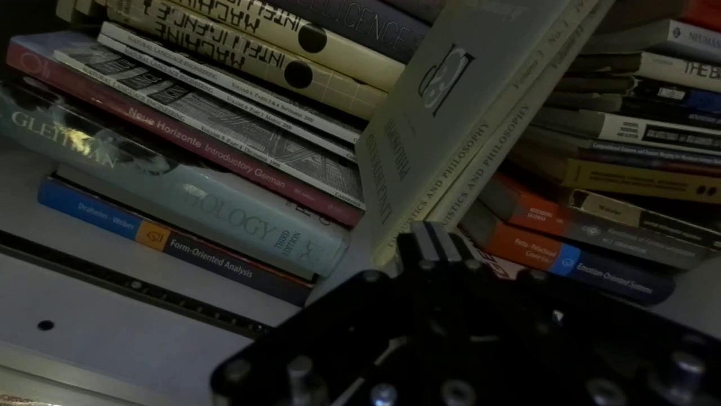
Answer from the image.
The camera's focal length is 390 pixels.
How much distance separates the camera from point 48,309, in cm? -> Around 24.4 centimetres
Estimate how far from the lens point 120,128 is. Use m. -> Around 0.276 metres
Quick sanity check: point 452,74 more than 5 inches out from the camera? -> Yes
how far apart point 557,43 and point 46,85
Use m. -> Around 0.320 metres
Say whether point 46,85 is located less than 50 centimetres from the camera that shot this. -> Yes
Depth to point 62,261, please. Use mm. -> Around 277 millimetres
